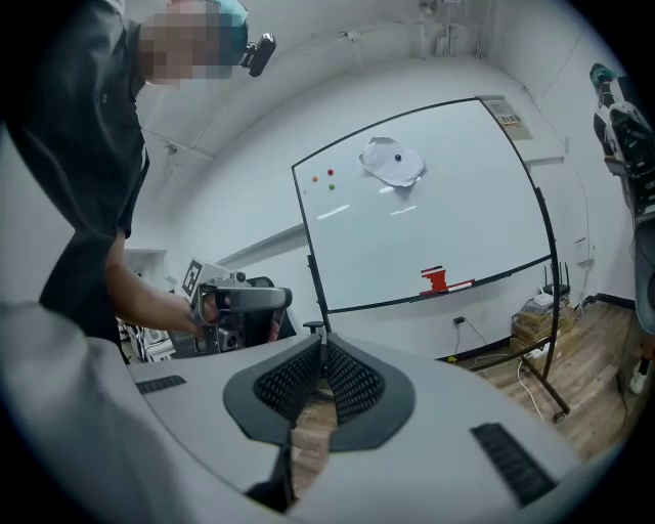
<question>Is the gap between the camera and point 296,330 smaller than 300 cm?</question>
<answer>Yes</answer>
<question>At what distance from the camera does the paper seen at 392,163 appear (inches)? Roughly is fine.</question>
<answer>25</answer>
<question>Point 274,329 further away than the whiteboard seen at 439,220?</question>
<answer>No</answer>
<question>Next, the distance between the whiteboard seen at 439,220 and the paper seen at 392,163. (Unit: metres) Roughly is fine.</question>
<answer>0.34</answer>
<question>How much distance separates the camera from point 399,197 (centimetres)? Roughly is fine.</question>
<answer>63</answer>
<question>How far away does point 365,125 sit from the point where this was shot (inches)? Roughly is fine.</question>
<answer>43</answer>
